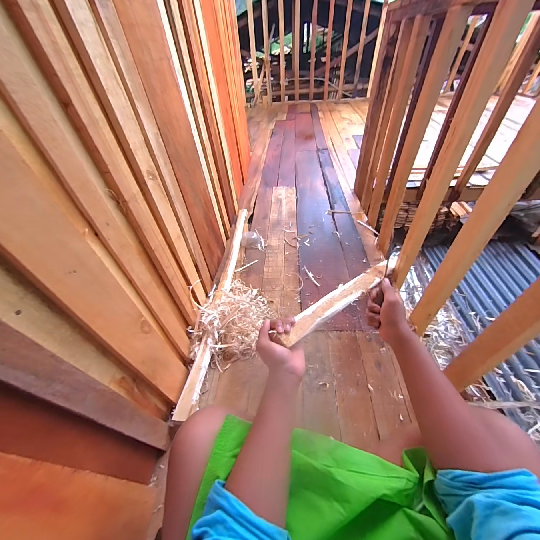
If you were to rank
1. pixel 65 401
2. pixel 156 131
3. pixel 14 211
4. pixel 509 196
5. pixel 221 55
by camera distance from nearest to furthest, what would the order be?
pixel 14 211
pixel 65 401
pixel 509 196
pixel 156 131
pixel 221 55

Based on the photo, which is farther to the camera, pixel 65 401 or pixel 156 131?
pixel 156 131

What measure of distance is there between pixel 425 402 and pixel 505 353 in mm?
184

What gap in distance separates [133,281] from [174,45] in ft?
2.239

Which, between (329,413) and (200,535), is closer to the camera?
(200,535)

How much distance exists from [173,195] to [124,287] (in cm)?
30.7

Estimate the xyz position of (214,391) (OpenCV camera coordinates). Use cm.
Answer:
(-15.5, 34.0, 66.0)

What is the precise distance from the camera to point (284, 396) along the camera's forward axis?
0.386 m

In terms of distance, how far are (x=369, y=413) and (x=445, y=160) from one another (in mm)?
672

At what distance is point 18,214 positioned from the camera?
281 millimetres

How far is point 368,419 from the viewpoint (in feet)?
1.913

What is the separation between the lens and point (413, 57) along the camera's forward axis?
767 mm

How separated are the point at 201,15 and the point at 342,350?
4.181 ft

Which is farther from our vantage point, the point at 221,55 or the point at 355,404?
the point at 221,55

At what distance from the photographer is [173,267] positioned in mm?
615

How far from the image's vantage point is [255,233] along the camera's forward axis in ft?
3.617

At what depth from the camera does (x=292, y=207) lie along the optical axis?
51.84 inches

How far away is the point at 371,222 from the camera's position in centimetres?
115.3

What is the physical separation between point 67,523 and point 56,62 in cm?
63.0

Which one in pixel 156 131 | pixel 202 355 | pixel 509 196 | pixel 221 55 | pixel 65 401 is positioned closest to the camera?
pixel 65 401

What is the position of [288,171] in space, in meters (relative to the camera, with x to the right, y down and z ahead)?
(0.128, -0.696, 1.663)

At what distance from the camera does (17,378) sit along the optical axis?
10.95 inches

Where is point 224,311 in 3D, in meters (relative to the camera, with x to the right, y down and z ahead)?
(-0.150, 0.134, 0.770)
